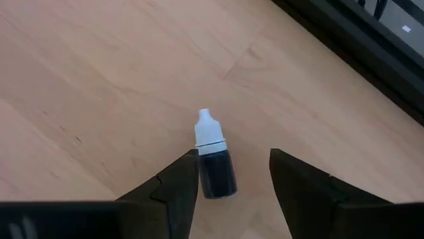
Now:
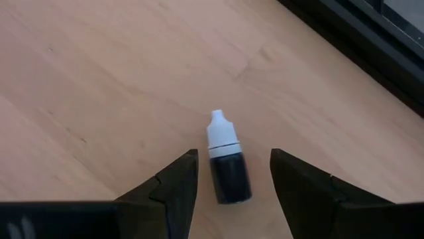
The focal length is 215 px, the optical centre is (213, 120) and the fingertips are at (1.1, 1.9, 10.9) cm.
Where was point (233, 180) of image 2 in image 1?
[219, 176]
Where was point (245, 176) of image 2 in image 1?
[230, 173]
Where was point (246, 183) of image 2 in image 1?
[231, 179]
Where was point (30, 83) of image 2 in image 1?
[27, 86]
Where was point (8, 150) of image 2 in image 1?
[8, 149]
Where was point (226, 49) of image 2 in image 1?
[215, 49]
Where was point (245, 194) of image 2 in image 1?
[230, 189]
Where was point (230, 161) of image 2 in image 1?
[216, 158]
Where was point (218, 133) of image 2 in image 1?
[205, 131]
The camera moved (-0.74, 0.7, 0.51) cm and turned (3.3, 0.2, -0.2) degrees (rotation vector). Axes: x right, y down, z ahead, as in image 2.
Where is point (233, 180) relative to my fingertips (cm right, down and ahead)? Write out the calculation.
Match in image 1: (219, 176)
Lens distortion: small
Without the rotation = (219, 176) rotated by (-3.3, -0.2, 0.2) degrees = (218, 189)
Shift in x = 218 - 233 = -15 px
Pixels from centre = 218 - 213 = 5 px
Depth = (focal length * move right - pixels from centre * move ahead) / shift = (215 * (-0.74) - 5 * 0.51) / (-15) = (-159.1 - 2.55) / (-15) = -161.65 / (-15) = 10.8 cm
Right of the camera = (x - centre x) * depth / focal length = (233 - 213) * 10.8 / 215 = 1.0 cm
Down from the camera = (y - centre y) * depth / focal length = (180 - 120) * 10.8 / 215 = 3.0 cm
Offset = (right, down, depth) - fingertips = (1.0, 3.0, 10.8) - (1.1, 1.9, 10.9) = (-0.1, 1.1, -0.1) cm
Would closing now pinch that exact spot? maybe
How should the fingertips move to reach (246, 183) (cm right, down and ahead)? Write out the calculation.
Match in image 1: (231, 179)
Lens distortion: small
Without the rotation = (231, 179) rotated by (-3.3, -0.2, 0.2) degrees = (230, 193)
Shift in x = 230 - 246 = -16 px
Pixels from centre = 230 - 213 = 17 px
Depth = (focal length * move right - pixels from centre * move ahead) / shift = (215 * (-0.74) - 17 * 0.51) / (-16) = (-159.1 - 8.67) / (-16) = -167.77 / (-16) = 10.5 cm
Right of the camera = (x - centre x) * depth / focal length = (246 - 213) * 10.5 / 215 = 1.6 cm
Down from the camera = (y - centre y) * depth / focal length = (183 - 120) * 10.5 / 215 = 3.1 cm
Offset = (right, down, depth) - fingertips = (1.6, 3.1, 10.5) - (1.1, 1.9, 10.9) = (0.5, 1.2, -0.4) cm
Would closing now pinch that exact spot? maybe
